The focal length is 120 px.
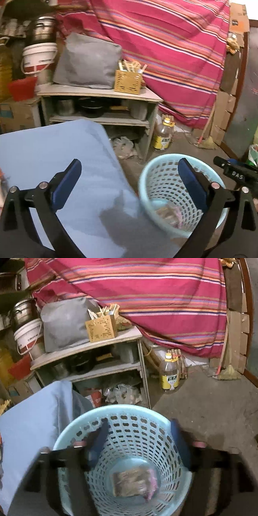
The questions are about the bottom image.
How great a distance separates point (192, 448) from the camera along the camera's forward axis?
6.6 centimetres

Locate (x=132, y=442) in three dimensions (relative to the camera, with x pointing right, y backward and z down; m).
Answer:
(0.009, -0.321, 0.157)

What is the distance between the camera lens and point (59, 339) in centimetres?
69.2

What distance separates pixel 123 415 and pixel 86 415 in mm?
84

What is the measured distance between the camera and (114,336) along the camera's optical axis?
2.026 feet

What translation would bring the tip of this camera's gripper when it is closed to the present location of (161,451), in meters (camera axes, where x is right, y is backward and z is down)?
(0.063, -0.126, 0.114)

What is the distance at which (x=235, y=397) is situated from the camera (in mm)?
776

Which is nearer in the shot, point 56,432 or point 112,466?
point 56,432

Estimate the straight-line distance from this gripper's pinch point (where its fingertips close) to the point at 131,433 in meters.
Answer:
0.19

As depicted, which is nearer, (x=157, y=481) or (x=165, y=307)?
(x=157, y=481)

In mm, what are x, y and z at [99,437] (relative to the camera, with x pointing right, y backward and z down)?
(-26, -96, 43)

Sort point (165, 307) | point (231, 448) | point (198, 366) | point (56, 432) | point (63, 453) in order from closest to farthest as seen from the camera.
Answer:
point (63, 453) → point (56, 432) → point (231, 448) → point (165, 307) → point (198, 366)

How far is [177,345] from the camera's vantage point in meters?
1.02

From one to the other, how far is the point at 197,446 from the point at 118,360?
81.0 cm

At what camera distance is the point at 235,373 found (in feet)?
3.10

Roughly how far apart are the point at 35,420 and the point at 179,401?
0.94m

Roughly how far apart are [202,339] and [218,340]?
0.815 feet

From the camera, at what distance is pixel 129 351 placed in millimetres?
703

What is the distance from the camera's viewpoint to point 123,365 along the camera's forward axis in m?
0.77

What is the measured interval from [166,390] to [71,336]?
83.9 cm

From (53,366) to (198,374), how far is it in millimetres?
1349

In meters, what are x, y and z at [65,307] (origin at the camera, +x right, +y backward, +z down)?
(-0.403, -0.559, -0.489)

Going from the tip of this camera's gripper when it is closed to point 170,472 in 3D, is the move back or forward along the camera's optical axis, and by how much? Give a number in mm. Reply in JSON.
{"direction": "forward", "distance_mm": 77}

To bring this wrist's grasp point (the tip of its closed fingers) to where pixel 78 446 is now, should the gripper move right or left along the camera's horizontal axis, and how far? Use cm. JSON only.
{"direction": "left", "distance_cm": 4.9}

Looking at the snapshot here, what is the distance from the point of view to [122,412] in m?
0.27

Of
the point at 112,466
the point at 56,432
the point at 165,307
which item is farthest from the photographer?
the point at 165,307

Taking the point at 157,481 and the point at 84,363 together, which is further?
the point at 84,363
